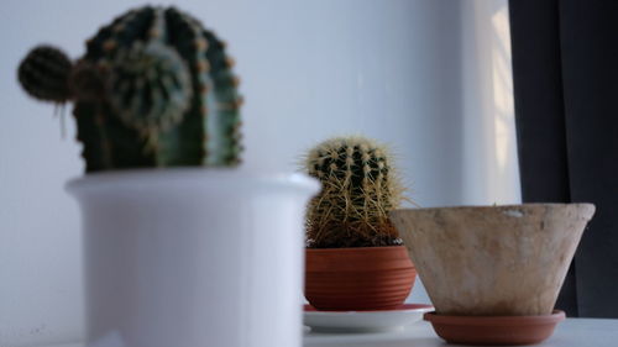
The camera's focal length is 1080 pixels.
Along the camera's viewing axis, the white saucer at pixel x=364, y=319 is 960 millimeters out.
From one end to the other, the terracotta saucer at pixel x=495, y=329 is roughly 102 millimeters.
